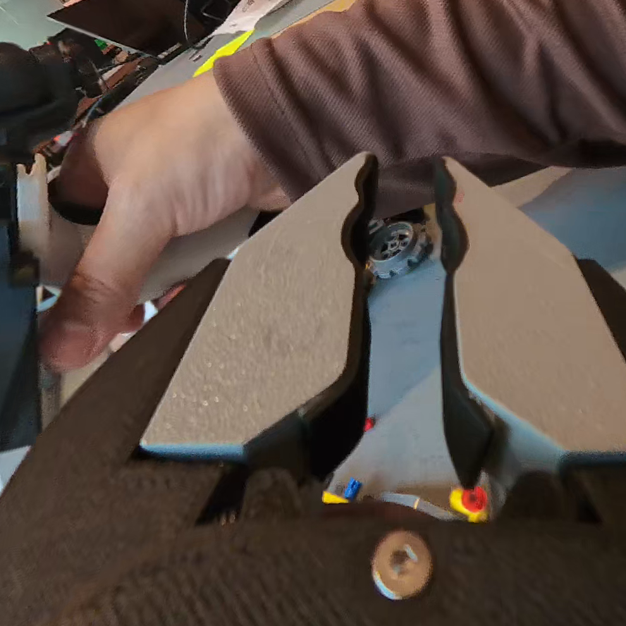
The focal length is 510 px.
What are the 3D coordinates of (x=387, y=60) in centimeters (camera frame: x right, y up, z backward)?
(2.6, 9.0, -16.5)

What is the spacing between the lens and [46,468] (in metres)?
0.074

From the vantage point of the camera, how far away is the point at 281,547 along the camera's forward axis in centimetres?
5.8

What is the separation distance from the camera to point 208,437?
7.3 cm

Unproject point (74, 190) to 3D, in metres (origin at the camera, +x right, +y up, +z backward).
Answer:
(-0.091, 0.052, -0.216)

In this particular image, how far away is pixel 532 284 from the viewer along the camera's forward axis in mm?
84

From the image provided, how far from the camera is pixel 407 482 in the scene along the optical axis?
213 mm

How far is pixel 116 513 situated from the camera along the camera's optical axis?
0.068 meters

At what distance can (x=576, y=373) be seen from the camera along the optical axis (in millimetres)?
71

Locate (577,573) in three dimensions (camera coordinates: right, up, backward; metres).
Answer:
(0.026, -0.024, -0.051)

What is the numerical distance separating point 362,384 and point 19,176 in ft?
0.512

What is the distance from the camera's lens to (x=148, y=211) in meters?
0.191

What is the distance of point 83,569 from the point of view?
0.212ft
